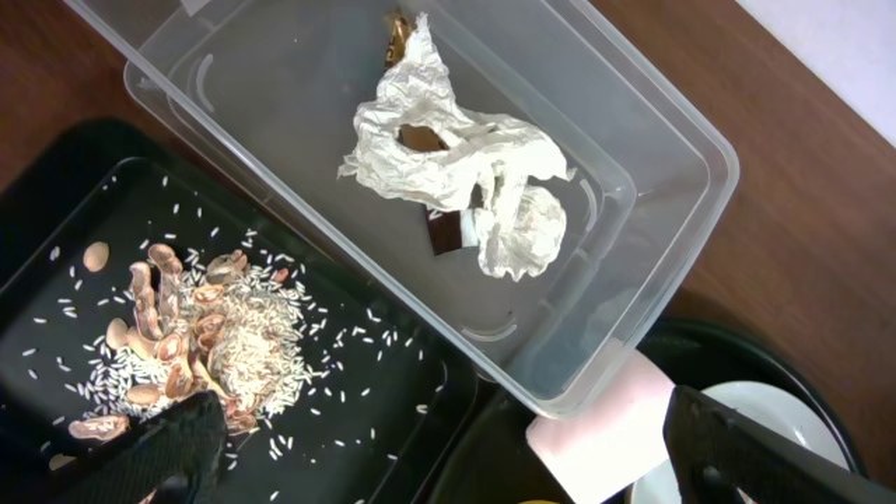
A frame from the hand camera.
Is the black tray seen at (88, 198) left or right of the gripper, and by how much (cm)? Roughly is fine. left 22
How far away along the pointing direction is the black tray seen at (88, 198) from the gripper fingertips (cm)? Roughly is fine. 19
